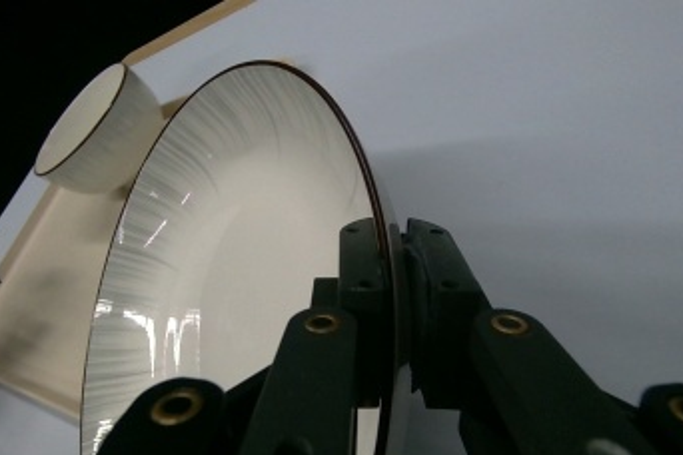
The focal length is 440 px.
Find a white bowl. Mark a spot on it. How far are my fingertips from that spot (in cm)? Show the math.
Where the fingertips would meet: at (387, 264), depth ≈ 11.2 cm
White bowl: at (102, 136), depth ≈ 31.7 cm
Forward = object depth - fingertip depth = 31.7 - 11.2 = 20.5 cm
Right of the fingertips ≈ -19.2 cm
Down from the fingertips ≈ -8.2 cm
Straight-line distance = √(forward² + right² + down²) = √(20.5² + (-19.2)² + (-8.2)²) = 29.3 cm
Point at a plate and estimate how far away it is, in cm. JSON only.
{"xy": [254, 182], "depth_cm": 19.2}
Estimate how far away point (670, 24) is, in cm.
17.6
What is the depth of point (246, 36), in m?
0.414
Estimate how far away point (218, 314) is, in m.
0.194
